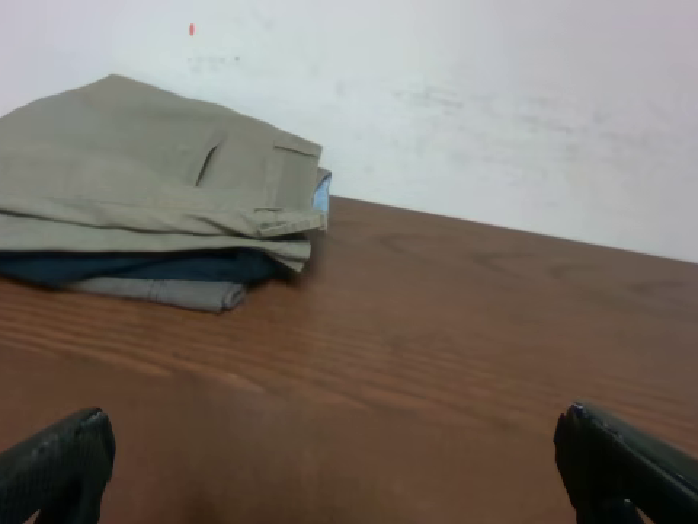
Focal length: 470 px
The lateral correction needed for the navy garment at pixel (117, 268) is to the left.
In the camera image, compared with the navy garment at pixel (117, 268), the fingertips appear lower.
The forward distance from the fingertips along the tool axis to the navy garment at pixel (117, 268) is 24.7 cm.
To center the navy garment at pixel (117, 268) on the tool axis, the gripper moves 16.6 cm left and 8.8 cm down.
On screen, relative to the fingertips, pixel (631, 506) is lower.
